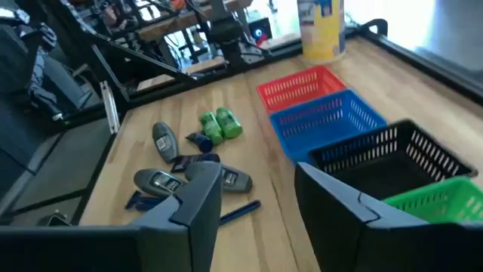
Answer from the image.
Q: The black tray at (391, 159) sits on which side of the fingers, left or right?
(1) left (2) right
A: 2
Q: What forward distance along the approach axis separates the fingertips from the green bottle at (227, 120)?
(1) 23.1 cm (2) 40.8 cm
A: 2
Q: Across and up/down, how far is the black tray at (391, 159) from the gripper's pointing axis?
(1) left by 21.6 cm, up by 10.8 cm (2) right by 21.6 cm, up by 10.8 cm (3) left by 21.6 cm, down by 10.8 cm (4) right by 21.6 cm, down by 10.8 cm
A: 4
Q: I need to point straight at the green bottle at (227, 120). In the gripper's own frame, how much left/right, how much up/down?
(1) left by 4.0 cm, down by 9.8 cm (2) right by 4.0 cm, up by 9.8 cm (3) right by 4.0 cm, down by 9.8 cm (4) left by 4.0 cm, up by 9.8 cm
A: 1
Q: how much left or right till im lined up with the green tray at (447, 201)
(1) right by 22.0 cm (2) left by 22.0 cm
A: 1
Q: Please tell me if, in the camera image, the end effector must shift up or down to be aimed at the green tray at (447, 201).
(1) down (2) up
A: 1
